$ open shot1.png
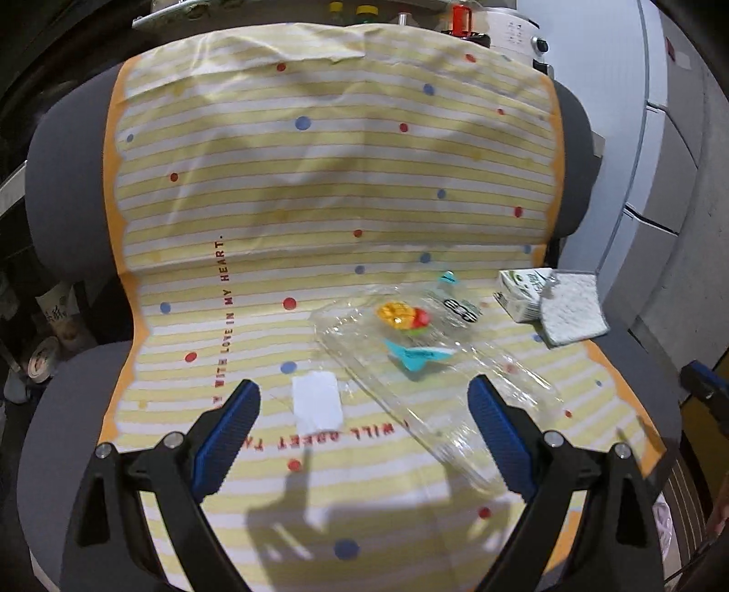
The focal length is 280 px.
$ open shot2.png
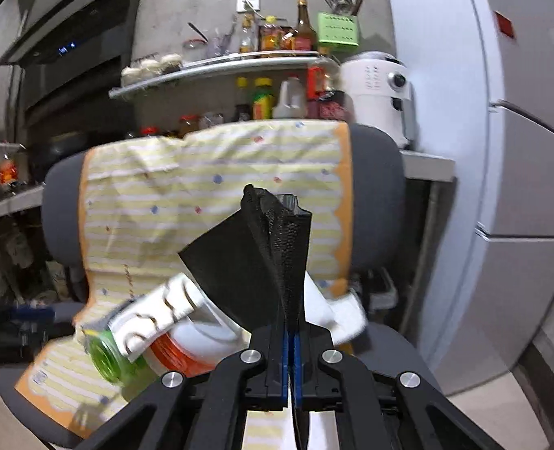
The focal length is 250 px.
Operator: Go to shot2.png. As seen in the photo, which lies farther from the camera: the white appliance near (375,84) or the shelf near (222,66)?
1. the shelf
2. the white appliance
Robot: 1.
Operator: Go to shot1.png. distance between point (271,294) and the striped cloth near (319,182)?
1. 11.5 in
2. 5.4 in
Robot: 2.
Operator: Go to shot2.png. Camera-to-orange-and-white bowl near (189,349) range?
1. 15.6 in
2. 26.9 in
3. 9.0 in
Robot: 3.
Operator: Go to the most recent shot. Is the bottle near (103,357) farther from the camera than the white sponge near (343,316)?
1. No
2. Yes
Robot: 1.
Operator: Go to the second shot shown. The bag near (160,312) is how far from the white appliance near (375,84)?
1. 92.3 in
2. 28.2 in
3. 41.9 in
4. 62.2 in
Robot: 2.
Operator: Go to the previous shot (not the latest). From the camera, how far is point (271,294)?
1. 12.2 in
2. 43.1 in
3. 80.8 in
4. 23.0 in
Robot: 1.
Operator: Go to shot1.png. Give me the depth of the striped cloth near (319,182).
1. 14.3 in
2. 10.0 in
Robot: 2.
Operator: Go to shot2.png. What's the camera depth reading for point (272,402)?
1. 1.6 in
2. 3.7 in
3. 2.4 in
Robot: 3.
